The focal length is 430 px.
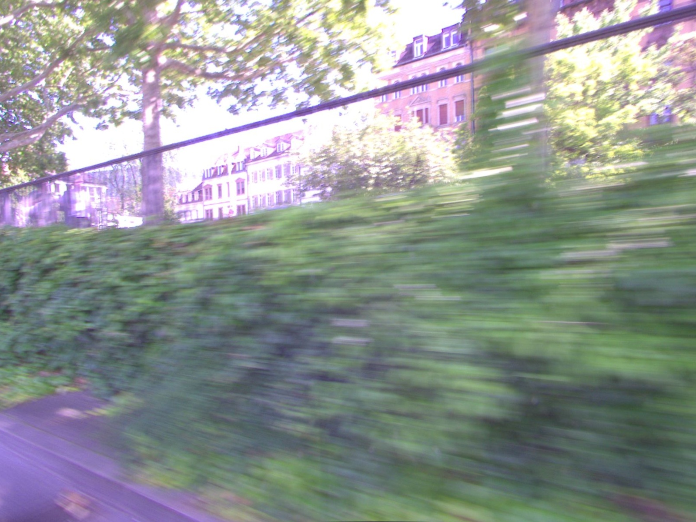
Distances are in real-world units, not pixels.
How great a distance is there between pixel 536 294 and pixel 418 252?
641mm

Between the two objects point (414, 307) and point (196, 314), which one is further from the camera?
point (196, 314)

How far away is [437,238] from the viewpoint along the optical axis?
2368 millimetres

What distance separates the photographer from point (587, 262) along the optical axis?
6.66ft

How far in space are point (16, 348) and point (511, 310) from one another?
20.7 feet

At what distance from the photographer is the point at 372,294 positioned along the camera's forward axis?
7.65 ft

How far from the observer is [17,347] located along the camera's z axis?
235 inches

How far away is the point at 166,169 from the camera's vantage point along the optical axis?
15.8 ft

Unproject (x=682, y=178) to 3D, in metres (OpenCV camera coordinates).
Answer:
(1.70, -0.40, 2.08)

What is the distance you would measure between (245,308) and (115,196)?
10.8ft

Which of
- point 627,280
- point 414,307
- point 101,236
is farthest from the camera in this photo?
point 101,236

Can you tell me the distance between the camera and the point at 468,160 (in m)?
2.80

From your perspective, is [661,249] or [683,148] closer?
[661,249]

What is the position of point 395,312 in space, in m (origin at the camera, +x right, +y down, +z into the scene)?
(0.25, 0.26, 2.24)

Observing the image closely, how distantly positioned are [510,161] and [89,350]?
16.0ft

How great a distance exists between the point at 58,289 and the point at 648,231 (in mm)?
5544

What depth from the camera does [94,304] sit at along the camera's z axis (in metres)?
4.43

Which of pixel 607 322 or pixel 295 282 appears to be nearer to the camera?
pixel 607 322

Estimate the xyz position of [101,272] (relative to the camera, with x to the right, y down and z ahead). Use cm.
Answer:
(-246, 12, 443)

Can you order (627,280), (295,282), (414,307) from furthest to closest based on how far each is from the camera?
(295,282) → (414,307) → (627,280)

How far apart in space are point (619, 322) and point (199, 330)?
2.87m

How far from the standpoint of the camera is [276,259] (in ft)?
9.61

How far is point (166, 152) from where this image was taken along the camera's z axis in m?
4.78
